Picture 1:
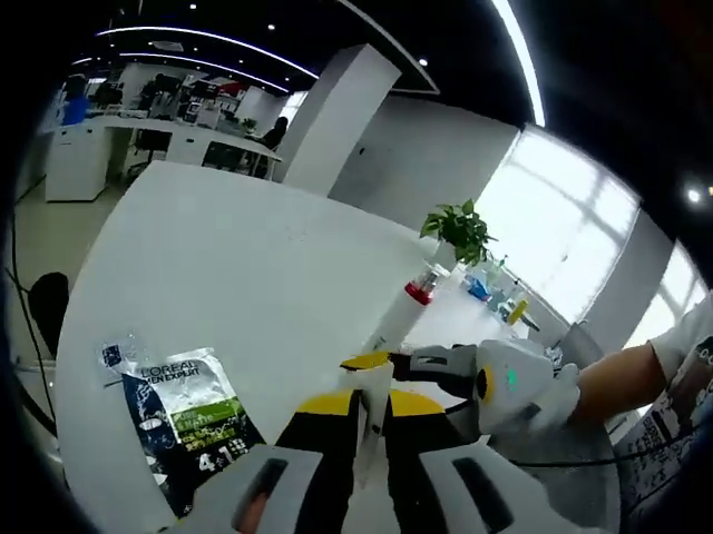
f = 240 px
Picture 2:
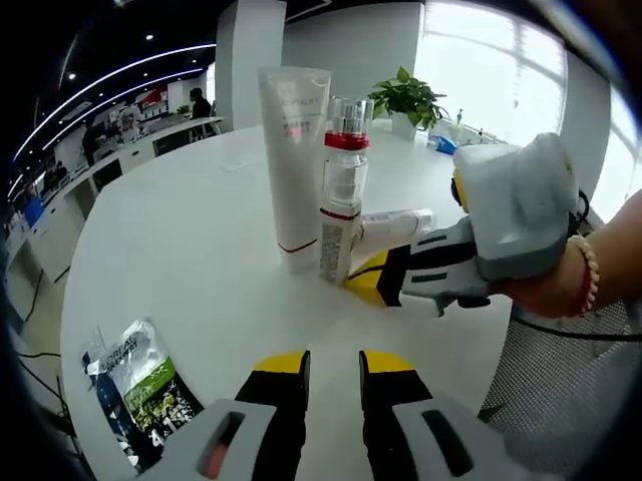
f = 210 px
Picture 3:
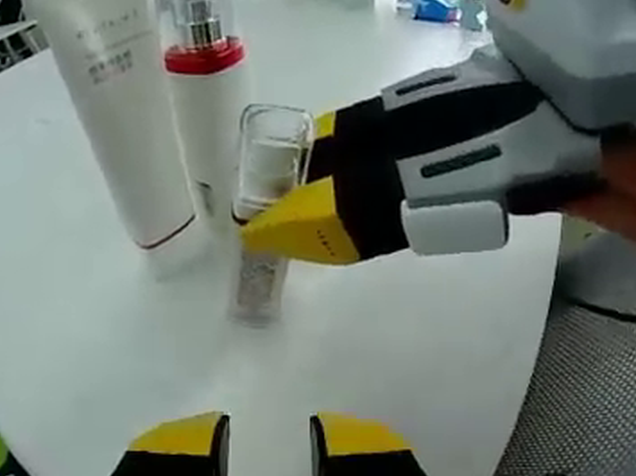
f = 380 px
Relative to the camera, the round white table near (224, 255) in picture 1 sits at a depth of 36.2 cm.
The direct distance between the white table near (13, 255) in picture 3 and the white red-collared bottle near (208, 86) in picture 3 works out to 22.0 cm.
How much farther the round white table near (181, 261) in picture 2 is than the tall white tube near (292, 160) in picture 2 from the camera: 7.8 cm.
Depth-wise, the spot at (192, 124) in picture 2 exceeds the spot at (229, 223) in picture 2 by 142.6 cm.
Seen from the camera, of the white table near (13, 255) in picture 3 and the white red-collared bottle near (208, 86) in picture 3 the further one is the white table.
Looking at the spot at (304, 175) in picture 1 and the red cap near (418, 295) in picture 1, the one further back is the spot at (304, 175) in picture 1.
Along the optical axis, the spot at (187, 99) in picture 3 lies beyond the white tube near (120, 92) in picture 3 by 4.4 cm.
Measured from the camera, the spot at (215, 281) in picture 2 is 20.0 cm away.
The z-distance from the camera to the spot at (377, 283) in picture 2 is 16.2 cm.
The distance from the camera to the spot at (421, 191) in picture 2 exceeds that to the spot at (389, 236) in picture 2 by 14.3 cm.
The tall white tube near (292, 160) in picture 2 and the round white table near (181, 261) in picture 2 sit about 19.2 cm from each other.
